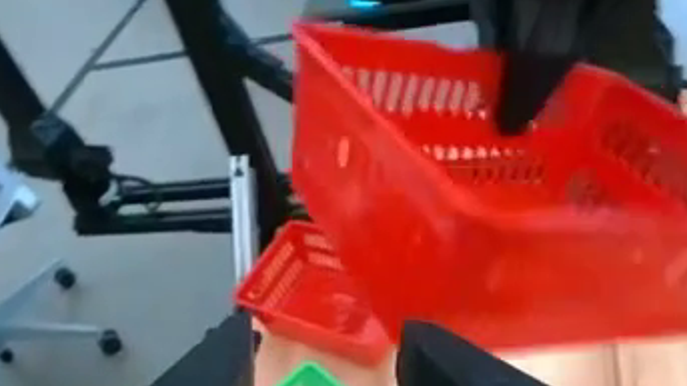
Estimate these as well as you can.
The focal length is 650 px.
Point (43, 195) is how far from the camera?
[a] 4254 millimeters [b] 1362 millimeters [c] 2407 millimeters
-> [c] 2407 millimeters
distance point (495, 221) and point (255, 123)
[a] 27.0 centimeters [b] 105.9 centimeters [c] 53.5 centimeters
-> [c] 53.5 centimeters
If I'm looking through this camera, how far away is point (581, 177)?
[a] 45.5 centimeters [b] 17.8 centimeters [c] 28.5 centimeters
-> [c] 28.5 centimeters
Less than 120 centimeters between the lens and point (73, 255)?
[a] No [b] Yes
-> [a] No
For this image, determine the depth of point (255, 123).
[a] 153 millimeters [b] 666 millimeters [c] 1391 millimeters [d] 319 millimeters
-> [b] 666 millimeters
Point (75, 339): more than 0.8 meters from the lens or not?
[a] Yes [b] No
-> [a] Yes
